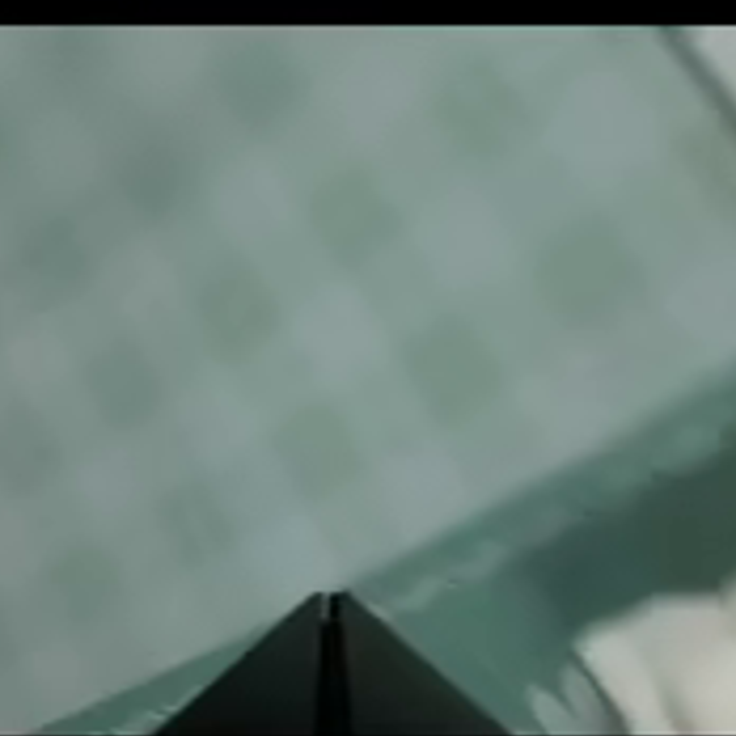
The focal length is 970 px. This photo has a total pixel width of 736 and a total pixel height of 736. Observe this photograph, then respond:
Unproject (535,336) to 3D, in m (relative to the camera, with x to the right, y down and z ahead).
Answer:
(0.076, -0.014, 0.451)

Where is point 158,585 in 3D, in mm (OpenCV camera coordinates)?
(-110, 115, 500)

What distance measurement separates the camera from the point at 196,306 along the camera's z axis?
508 mm

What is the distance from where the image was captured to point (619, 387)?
43.8 cm

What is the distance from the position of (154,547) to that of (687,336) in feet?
0.93

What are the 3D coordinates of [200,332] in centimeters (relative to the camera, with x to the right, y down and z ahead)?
(-8.7, -1.9, 50.5)

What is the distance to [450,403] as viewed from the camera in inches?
18.16

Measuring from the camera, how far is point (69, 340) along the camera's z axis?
529 millimetres

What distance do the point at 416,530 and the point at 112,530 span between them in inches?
6.66

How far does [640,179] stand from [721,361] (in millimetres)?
88

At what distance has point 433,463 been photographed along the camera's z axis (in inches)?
18.17

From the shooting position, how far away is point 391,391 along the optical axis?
47.1 centimetres

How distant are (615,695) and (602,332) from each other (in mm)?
161

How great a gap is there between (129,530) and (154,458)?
41 mm

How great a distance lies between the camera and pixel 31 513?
1.730 feet

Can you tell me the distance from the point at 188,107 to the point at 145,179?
43 millimetres

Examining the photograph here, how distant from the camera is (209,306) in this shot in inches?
19.94

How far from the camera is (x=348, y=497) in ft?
1.55
